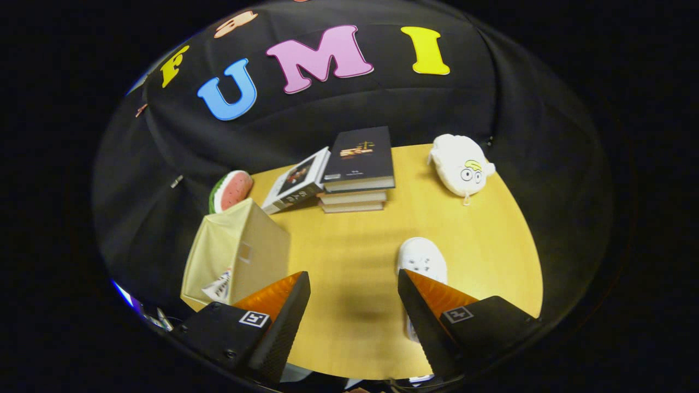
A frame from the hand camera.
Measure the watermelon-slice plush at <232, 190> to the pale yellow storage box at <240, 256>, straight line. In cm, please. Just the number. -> 46.2
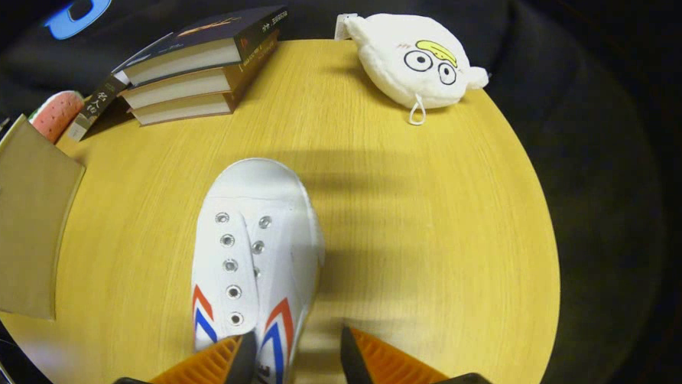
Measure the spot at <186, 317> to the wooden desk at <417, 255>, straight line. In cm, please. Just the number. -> 20.3
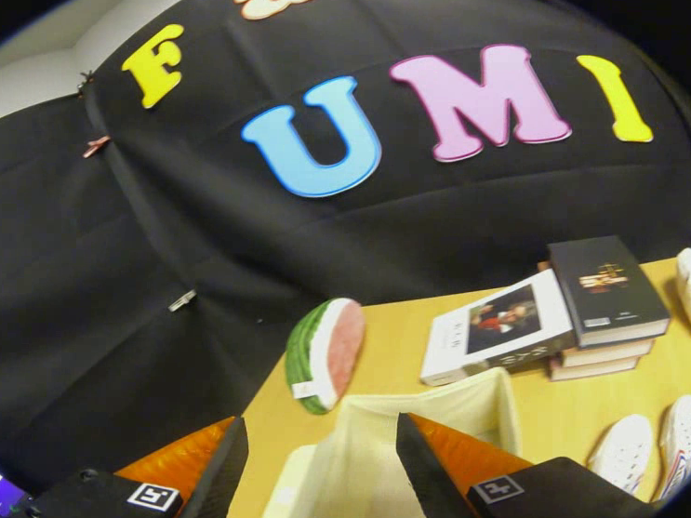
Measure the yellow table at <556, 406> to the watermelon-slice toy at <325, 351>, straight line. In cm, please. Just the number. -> 43.8
